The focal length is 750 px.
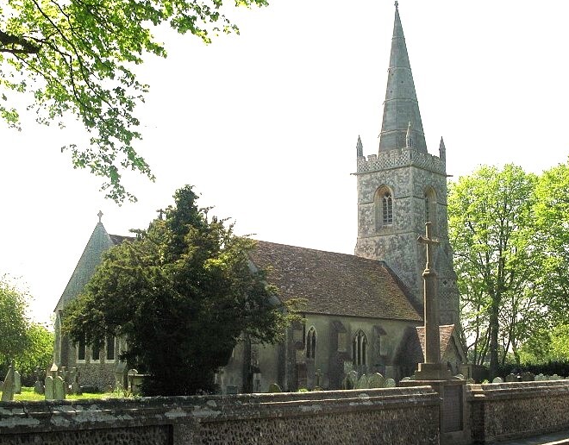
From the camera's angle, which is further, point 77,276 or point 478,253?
point 478,253

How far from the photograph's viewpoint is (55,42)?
13.5 m

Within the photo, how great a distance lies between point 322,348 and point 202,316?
1616 centimetres

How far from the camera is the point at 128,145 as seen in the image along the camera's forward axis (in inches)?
536

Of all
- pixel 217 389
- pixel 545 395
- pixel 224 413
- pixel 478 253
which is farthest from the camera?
pixel 478 253

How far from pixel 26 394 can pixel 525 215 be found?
3050 cm

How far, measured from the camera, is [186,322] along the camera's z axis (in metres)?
22.7

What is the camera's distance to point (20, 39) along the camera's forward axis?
13102mm

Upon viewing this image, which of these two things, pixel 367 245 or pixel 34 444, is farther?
pixel 367 245

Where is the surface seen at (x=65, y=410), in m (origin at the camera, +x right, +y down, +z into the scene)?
(-2.81, 2.41, 9.49)

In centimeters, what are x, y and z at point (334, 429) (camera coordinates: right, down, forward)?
(90, 368, 1321)

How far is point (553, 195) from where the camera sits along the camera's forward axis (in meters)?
42.6

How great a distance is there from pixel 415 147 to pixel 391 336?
13965mm

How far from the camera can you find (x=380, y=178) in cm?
5015

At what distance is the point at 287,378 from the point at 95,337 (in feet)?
40.2

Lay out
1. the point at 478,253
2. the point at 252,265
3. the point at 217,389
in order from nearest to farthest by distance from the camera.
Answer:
the point at 217,389
the point at 252,265
the point at 478,253

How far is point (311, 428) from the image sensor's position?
12.7m

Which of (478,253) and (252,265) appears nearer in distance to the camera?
(252,265)

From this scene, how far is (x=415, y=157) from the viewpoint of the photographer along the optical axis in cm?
4886

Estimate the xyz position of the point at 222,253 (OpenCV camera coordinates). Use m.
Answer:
(-1.98, 1.01, 23.93)

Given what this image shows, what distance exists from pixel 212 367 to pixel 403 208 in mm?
26963

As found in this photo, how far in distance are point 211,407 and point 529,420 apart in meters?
10.6

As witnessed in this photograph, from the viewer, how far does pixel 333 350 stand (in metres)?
37.7
